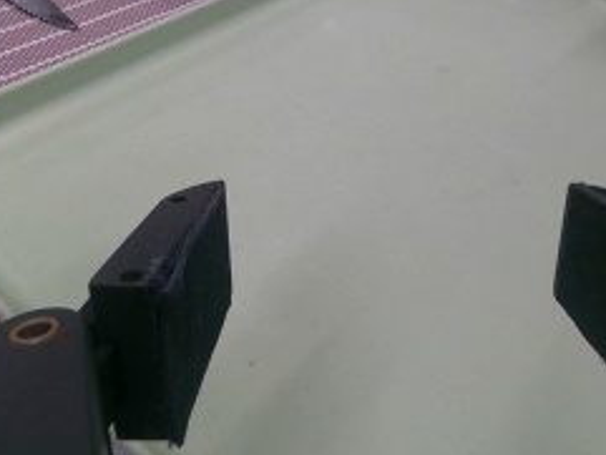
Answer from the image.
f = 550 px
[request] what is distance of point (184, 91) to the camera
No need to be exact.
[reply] 9 inches.
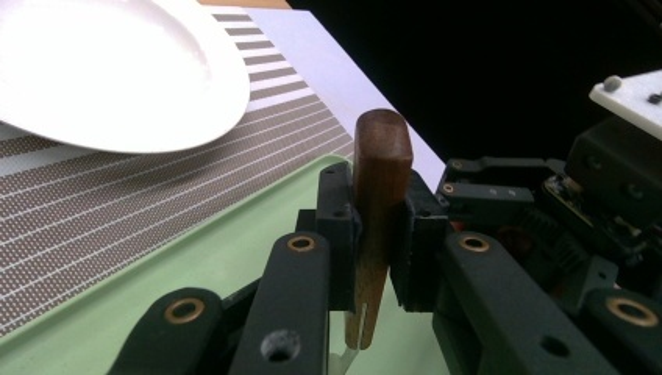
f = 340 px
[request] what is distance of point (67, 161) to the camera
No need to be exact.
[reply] 8 inches.
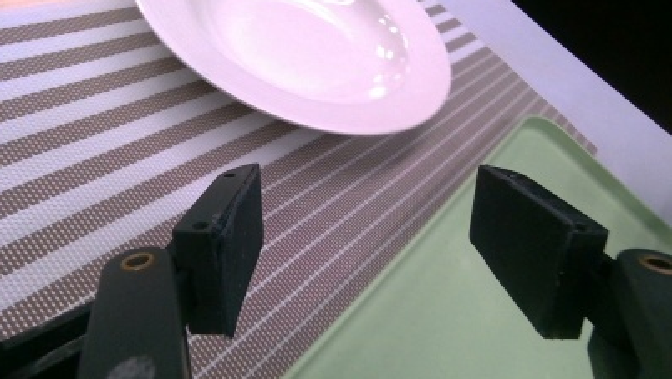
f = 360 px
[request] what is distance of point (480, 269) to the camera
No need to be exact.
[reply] 9 inches.
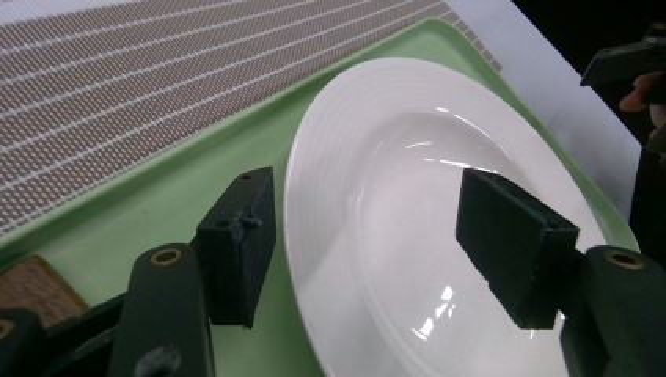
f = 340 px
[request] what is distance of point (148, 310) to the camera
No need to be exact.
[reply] 2 inches.
